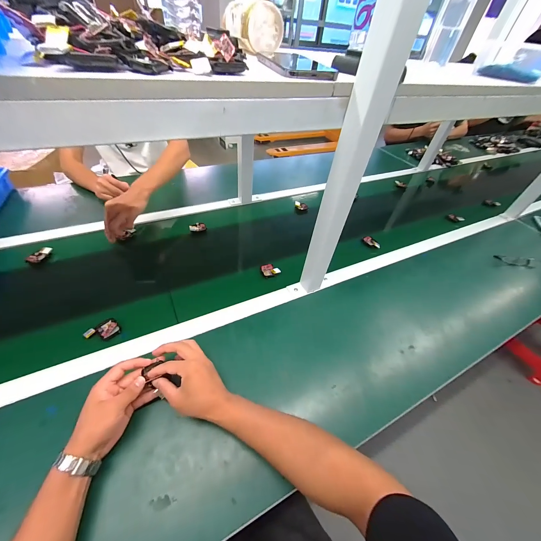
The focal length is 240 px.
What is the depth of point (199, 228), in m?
0.727
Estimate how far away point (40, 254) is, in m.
0.592
